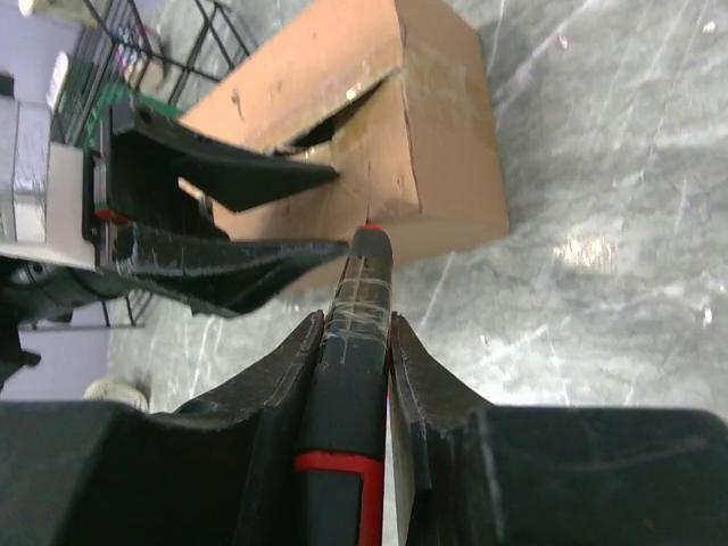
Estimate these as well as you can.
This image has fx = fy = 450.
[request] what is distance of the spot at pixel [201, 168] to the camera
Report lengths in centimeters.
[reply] 24.6 cm
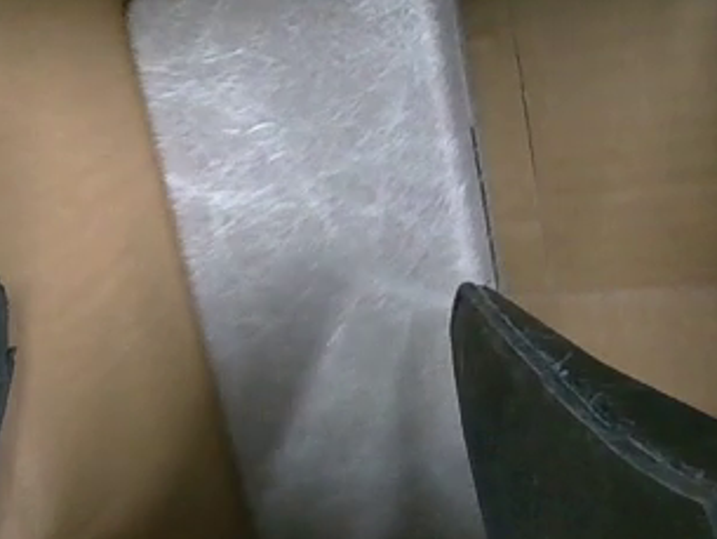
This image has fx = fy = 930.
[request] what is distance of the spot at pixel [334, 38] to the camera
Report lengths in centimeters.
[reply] 17.5 cm
